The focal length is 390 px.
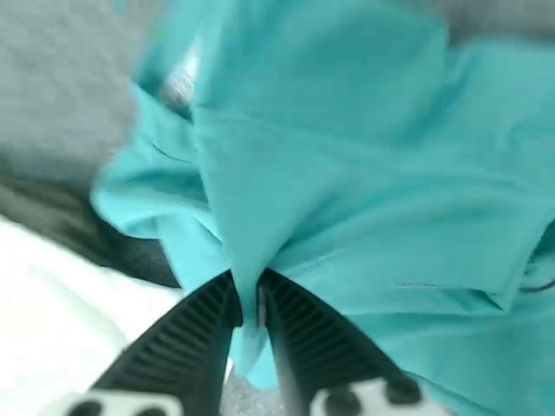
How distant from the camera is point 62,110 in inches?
7.77

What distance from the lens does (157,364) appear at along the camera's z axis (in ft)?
0.281

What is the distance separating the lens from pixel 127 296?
0.632 ft

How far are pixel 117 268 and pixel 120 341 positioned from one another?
38 mm

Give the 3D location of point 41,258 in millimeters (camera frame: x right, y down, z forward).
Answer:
(-107, 23, 180)

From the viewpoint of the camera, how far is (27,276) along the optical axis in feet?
0.591

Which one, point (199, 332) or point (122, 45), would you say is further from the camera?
point (122, 45)

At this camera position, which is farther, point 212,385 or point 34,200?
point 34,200

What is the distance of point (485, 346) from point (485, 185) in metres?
0.077

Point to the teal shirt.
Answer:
(364, 173)

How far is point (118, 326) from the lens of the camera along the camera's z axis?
19.7 cm

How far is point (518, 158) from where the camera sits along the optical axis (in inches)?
6.15

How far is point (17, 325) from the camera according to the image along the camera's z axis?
185 mm

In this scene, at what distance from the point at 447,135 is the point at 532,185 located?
0.135 feet

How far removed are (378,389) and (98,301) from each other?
0.157 m

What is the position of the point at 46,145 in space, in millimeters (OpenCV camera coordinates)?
(-119, -33, 203)

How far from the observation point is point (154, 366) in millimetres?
85

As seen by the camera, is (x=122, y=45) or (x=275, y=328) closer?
(x=275, y=328)
